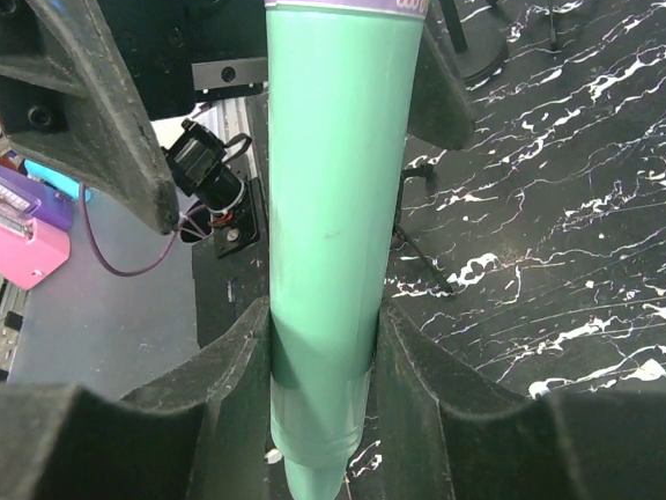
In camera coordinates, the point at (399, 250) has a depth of 49.4 cm.
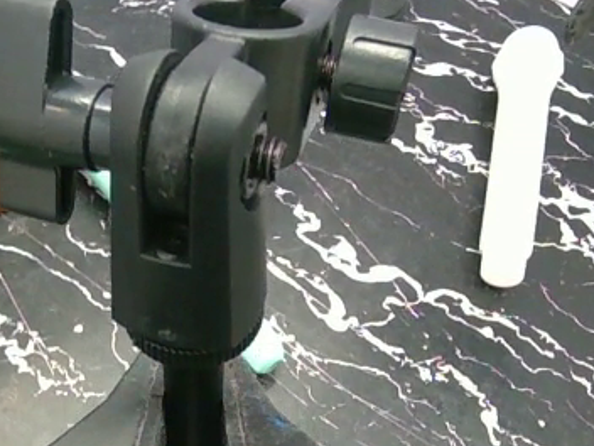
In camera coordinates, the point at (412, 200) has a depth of 46.9 cm.
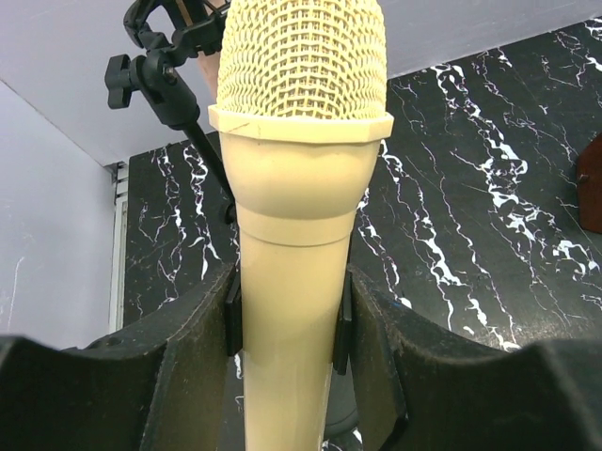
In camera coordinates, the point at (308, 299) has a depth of 11.2 cm.
